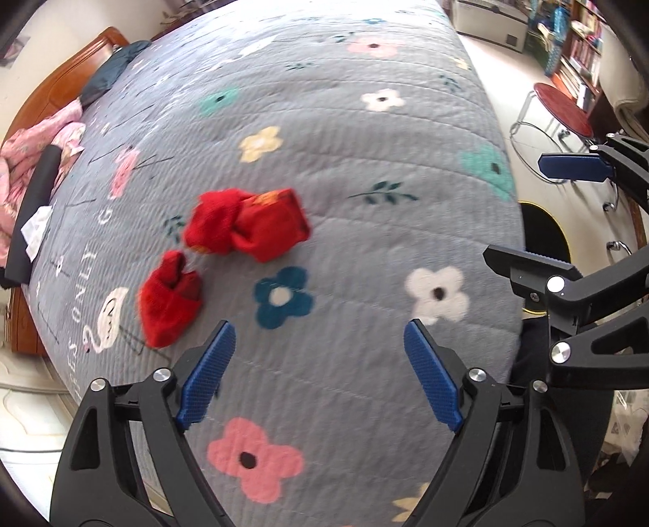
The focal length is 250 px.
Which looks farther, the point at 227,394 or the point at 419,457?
the point at 227,394

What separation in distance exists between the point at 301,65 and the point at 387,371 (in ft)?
1.376

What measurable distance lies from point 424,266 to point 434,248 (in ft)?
0.060

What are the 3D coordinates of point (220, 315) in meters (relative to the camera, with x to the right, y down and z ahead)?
(-0.088, 0.051, 0.211)

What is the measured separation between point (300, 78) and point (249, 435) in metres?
0.437

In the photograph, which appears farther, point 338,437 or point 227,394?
point 227,394

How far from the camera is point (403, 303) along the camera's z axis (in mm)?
183

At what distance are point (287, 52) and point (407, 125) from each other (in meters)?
0.296

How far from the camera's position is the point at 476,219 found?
19.3 cm

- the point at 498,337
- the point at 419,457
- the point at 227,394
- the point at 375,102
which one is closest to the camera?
the point at 419,457

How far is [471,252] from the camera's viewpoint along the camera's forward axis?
18.4 centimetres

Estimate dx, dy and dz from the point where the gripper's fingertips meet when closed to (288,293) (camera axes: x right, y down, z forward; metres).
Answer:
(-0.024, -0.006, 0.074)

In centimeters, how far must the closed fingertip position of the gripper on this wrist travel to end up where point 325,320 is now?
6.4

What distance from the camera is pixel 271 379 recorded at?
186mm

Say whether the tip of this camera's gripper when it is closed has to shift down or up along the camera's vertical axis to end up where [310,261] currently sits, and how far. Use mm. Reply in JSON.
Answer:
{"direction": "up", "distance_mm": 32}

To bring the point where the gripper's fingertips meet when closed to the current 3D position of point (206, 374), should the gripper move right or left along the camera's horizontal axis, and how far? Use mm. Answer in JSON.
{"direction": "left", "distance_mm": 42}

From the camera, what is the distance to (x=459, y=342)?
0.537ft

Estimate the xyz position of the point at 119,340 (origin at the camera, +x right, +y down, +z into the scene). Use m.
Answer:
(-0.253, 0.104, 0.232)

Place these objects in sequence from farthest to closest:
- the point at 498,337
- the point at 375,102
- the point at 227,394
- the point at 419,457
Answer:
the point at 375,102 → the point at 227,394 → the point at 498,337 → the point at 419,457

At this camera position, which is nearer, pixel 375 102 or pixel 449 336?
pixel 449 336

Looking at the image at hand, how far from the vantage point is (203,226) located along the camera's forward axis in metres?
0.179

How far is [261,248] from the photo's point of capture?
18.5cm

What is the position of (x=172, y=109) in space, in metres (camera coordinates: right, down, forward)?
(-0.283, -0.292, 0.363)

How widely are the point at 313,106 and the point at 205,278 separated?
0.769 feet

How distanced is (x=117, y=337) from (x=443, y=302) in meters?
0.369

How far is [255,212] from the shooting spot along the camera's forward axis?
0.182m

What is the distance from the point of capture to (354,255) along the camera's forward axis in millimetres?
204
